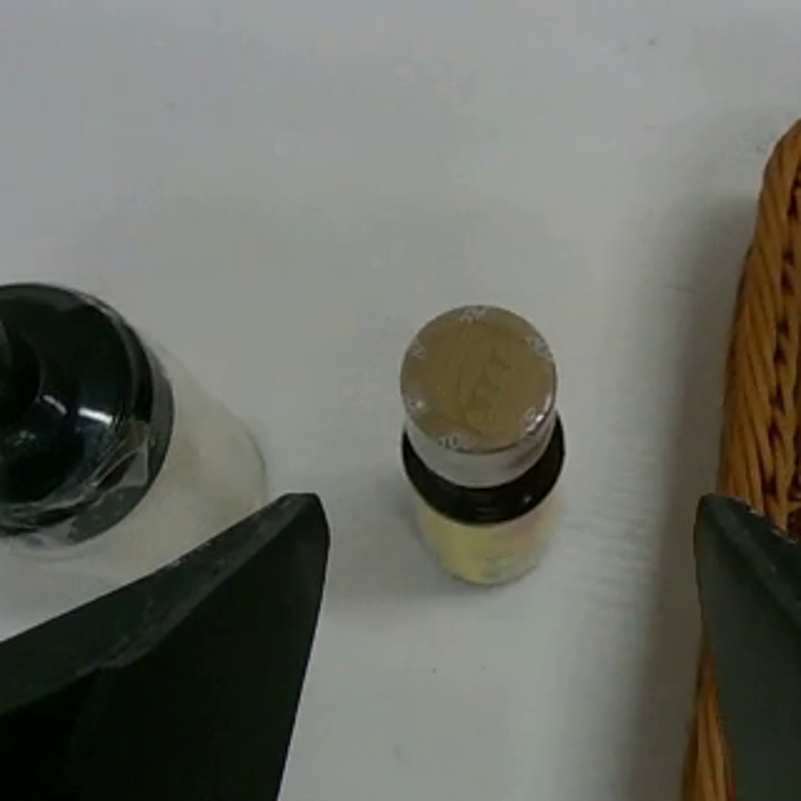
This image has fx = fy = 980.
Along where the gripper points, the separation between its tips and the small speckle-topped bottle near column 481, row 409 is 1.1 inches.
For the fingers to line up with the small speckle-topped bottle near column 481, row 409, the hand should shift 0.2 inches to the left.
